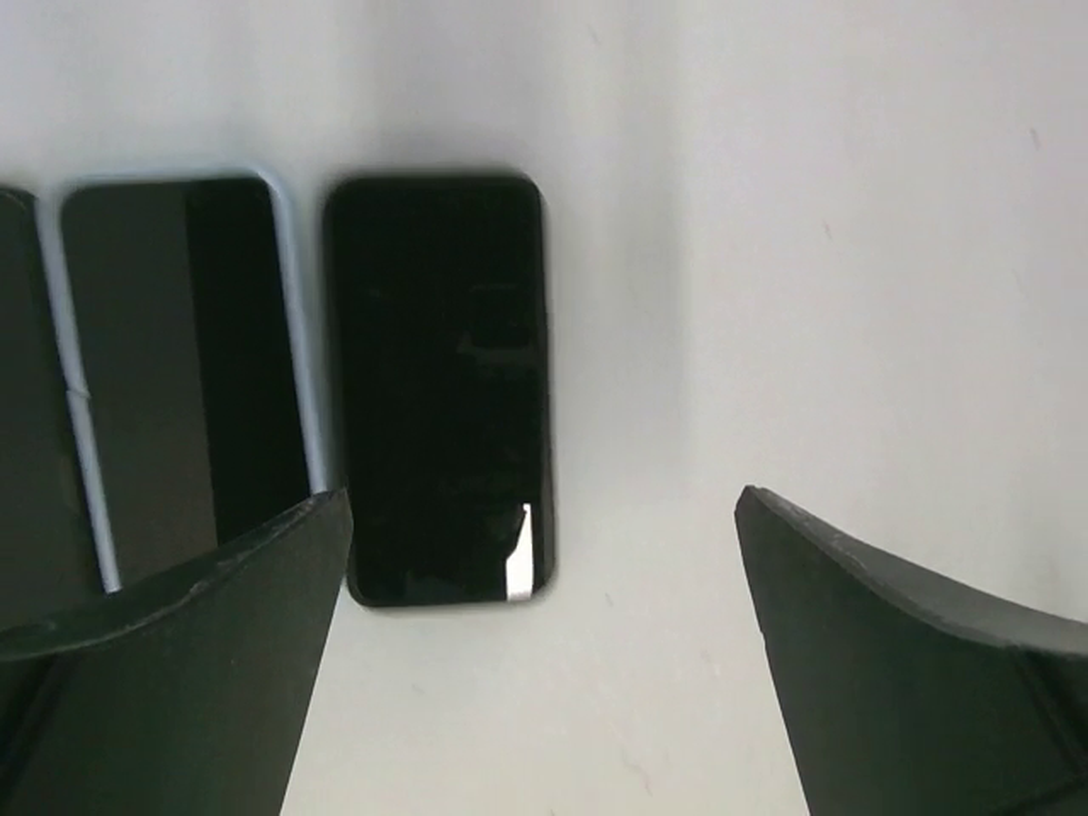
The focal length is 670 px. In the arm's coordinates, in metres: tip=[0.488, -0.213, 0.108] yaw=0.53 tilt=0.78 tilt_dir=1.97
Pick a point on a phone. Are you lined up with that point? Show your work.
Phone: at (432, 254)
Where the gripper would land if lowered straight down: (515, 437)
Error right in the picture: about -0.028 m
Error up in the picture: about 0.064 m
Picture right, in the arm's axes = (cos(yaw), sin(yaw)) = (cos(0.53), sin(0.53)) = (0.863, 0.506)
Picture up, in the arm's axes = (-sin(yaw), cos(yaw)) = (-0.506, 0.863)
Move = error right * picture right + error up * picture up = -0.028 * (0.863, 0.506) + 0.064 * (-0.506, 0.863) = (-0.057, 0.041) m
Target = tip + move = (0.488, -0.213) + (-0.057, 0.041) = (0.431, -0.172) m
Distance to move = sqrt((-0.057)^2 + 0.041^2) = 0.070 m
Lined up (within 0.02 m)? 0.070 >= 0.02, so no
